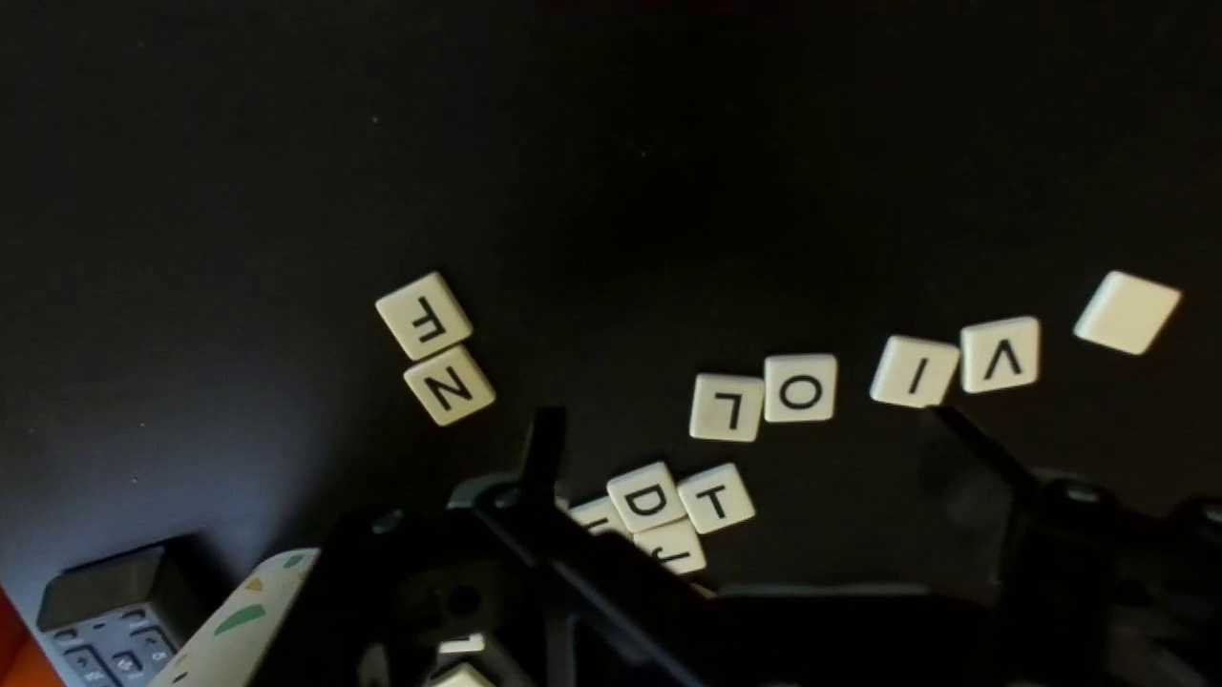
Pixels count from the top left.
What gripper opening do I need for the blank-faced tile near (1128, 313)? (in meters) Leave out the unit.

0.021

